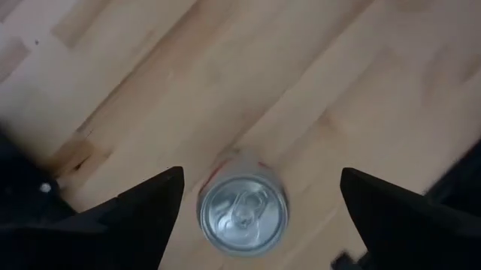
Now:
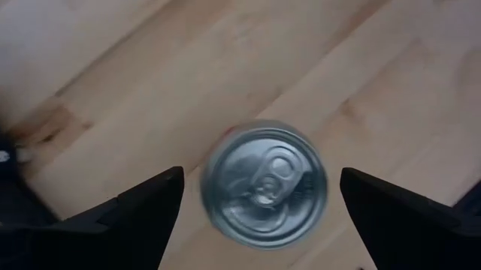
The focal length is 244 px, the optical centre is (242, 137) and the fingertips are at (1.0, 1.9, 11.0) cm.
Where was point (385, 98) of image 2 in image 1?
[359, 105]
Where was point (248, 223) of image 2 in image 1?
[233, 241]
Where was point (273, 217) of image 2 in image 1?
[250, 234]
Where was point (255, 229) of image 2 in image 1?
[238, 246]
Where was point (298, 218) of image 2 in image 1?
[270, 232]
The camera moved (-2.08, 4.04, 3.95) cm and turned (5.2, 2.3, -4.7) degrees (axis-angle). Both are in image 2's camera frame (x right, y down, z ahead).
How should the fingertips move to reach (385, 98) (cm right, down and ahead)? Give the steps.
Same point in image 1: (359, 105)
Lens distortion: small
Without the rotation = (359, 105) rotated by (-5.2, -2.3, 4.7) degrees = (348, 137)
Parallax in y = 137 - 98 = 39 px
Pixels from centre = 137 - 137 = 0 px
Depth = (focal length * move down - pixels from centre * move ahead) / parallax = (244 * 4.04 - 0 * 3.95) / 39 = (985.76 - 0) / 39 = 985.76 / 39 = 25.3 cm
Right of the camera ~ 15.0 cm
Down from the camera ~ -4.1 cm
Offset = (right, down, depth) - fingertips = (15.0, -4.1, 25.3) - (1.0, 1.9, 11.0) = (14.0, -6.0, 14.3) cm
If I closed now, would that point be between the fingertips? no
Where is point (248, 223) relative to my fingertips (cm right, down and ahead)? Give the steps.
Same point in image 1: (233, 241)
Lens distortion: small
Without the rotation = (233, 241) rotated by (-5.2, -2.3, 4.7) degrees = (213, 267)
Parallax in y = 267 - 223 = 44 px
Pixels from centre = 267 - 137 = 130 px
Depth = (focal length * move down - pixels from centre * move ahead) / parallax = (244 * 4.04 - 130 * 3.95) / 44 = (985.76 - 513.5) / 44 = 472.26 / 44 = 10.7 cm
Right of the camera = (x - centre x) * depth / focal length = (248 - 242) * 10.7 / 244 = 0.3 cm
Down from the camera = (y - centre y) * depth / focal length = (223 - 137) * 10.7 / 244 = 3.8 cm
Offset = (right, down, depth) - fingertips = (0.3, 3.8, 10.7) - (1.0, 1.9, 11.0) = (-0.7, 1.9, -0.3) cm
If I closed now, would that point be between the fingertips? maybe
